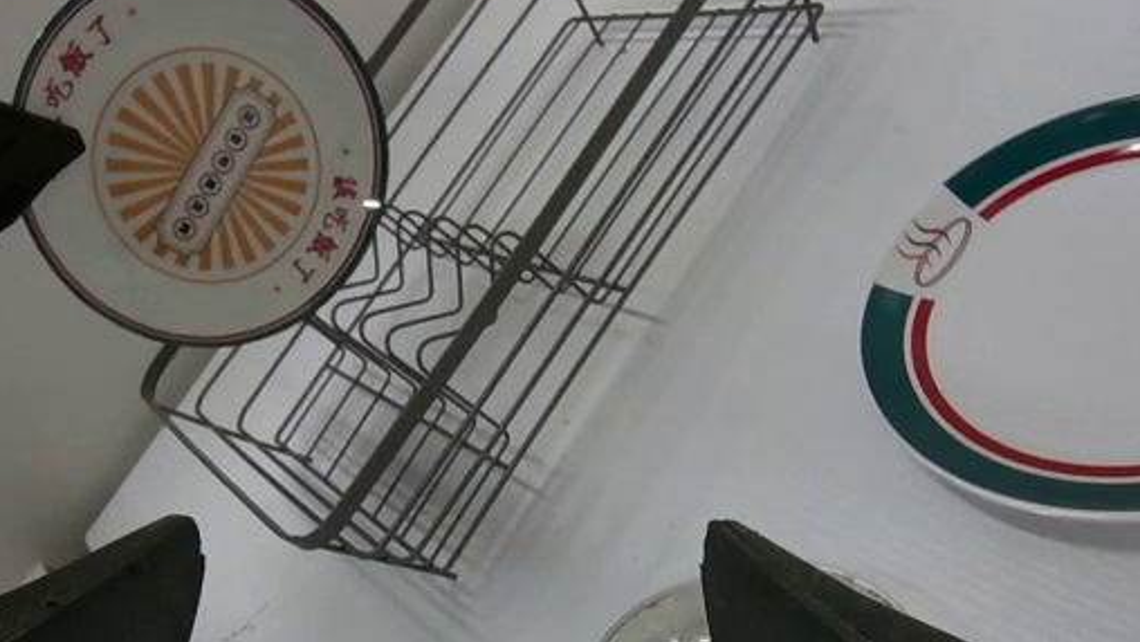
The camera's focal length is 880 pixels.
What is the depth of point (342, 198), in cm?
48.8
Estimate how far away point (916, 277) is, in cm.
37.1
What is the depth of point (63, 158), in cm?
41.7
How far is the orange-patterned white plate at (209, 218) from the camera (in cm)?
45.5
